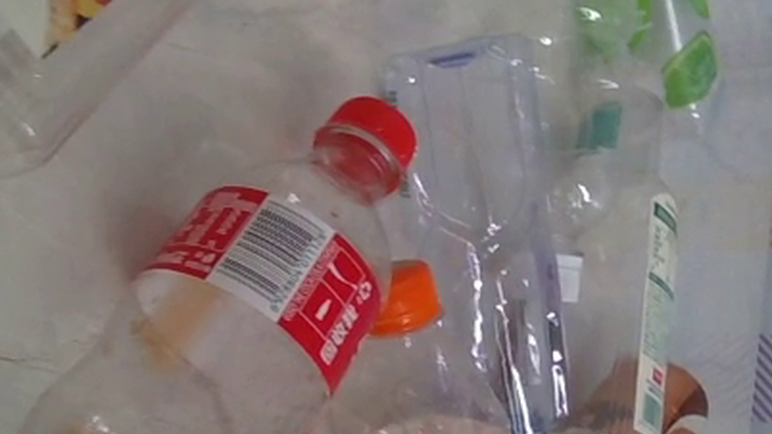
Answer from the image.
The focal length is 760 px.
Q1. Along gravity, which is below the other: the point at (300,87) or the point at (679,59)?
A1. It's the point at (300,87).

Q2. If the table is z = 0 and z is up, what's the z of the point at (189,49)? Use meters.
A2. Its height is 0.000 m.

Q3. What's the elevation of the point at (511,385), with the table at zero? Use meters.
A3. Its height is 0.047 m.

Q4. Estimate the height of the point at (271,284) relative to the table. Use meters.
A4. It's 0.055 m up.

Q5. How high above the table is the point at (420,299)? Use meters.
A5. It's 0.041 m up.

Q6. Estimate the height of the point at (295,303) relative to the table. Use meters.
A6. It's 0.059 m up.

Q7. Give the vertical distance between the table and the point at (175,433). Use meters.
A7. It's 0.055 m up.

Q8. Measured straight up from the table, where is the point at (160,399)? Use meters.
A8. It's 0.049 m up.

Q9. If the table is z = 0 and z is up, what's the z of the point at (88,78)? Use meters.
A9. Its height is 0.057 m.

